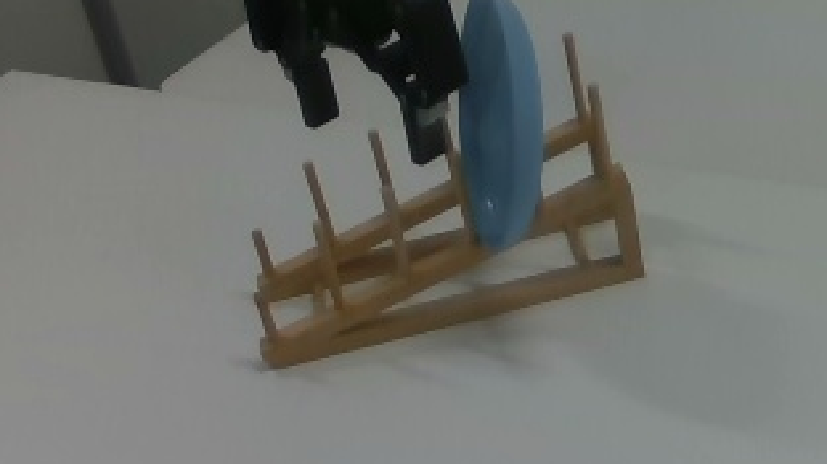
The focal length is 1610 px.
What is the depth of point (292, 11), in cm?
87.0
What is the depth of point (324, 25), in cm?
87.1
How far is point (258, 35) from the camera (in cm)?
91.8
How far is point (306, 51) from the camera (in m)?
0.92
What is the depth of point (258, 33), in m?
0.92
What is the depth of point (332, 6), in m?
0.84
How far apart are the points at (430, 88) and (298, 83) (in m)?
0.12
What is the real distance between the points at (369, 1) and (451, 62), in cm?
5.2
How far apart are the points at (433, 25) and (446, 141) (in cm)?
7.1
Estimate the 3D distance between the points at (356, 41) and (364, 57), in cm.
0.9
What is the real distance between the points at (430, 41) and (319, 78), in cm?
12.4
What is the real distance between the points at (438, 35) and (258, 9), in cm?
13.4
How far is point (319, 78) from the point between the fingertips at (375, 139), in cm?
5.1
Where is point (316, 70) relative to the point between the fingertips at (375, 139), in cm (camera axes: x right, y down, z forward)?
-3.5, -4.0, 1.0
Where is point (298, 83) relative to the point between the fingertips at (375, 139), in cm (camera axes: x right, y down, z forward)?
-4.4, -3.2, 0.4
